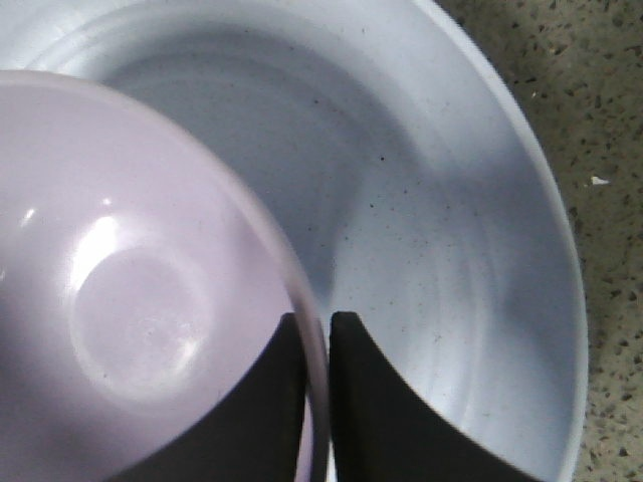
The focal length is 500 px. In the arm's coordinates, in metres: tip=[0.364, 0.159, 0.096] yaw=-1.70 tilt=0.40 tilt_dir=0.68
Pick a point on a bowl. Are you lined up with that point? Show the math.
Bowl: at (151, 278)
Spot straight below the gripper: (323, 349)
Gap right in the picture: about -0.059 m
Gap up in the picture: about 0.010 m
Picture right, in the arm's axes = (cos(yaw), sin(yaw)) = (cos(-1.70), sin(-1.70)) = (-0.129, -0.992)
Picture up, in the arm's axes = (-sin(yaw), cos(yaw)) = (0.992, -0.129)
Move = gap right * picture right + gap up * picture up = -0.059 * (-0.129, -0.992) + 0.010 * (0.992, -0.129) = (0.018, 0.057) m
Goal = tip + move = (0.364, 0.159) + (0.018, 0.057) = (0.382, 0.216) m
Distance to move = sqrt(0.018^2 + 0.057^2) = 0.060 m
Lined up (within 0.02 m)? 0.060 >= 0.02, so no
